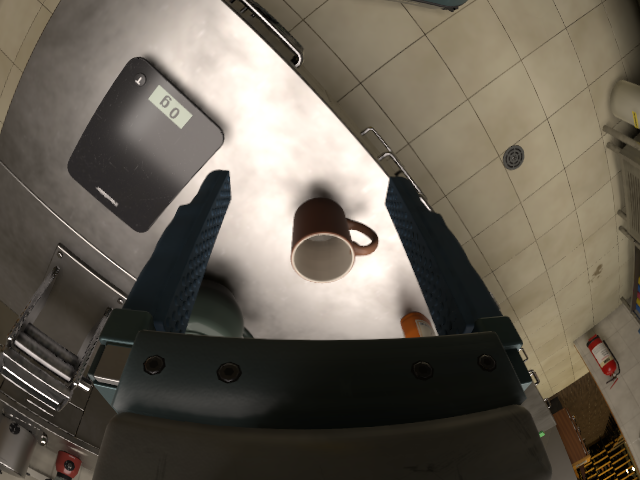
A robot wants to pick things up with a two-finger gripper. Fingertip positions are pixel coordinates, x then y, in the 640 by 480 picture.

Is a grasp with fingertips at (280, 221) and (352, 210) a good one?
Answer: No

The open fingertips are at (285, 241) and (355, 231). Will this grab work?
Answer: Yes

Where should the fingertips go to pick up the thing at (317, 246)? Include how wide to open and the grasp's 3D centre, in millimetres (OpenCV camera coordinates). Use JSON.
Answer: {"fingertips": [[286, 247], [355, 241]], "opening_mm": 90, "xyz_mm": [2, 6, 424]}

